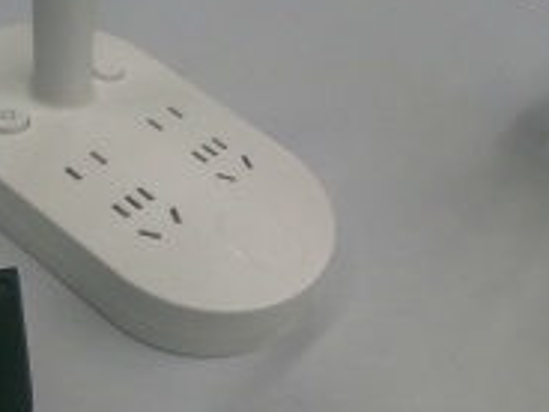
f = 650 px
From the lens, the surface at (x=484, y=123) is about 38.8 cm away.
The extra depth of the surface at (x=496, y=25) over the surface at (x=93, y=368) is 26.1 cm.
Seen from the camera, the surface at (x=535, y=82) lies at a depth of 43.8 cm.
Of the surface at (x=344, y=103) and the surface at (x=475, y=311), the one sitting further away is the surface at (x=344, y=103).
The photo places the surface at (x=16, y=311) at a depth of 8.3 cm.
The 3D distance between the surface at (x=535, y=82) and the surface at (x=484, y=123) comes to 7.7 cm.
